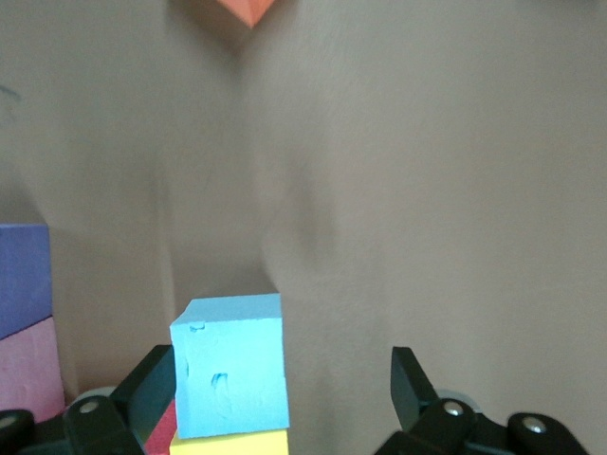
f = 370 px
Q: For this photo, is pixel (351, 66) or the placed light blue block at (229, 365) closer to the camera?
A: placed light blue block at (229, 365)
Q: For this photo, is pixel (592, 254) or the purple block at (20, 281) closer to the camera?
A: purple block at (20, 281)
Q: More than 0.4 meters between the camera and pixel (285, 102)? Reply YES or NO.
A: NO.
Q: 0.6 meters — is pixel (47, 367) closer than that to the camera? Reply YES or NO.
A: YES.
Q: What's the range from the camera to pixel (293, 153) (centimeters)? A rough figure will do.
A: 24
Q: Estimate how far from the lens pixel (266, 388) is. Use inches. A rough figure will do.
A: 7
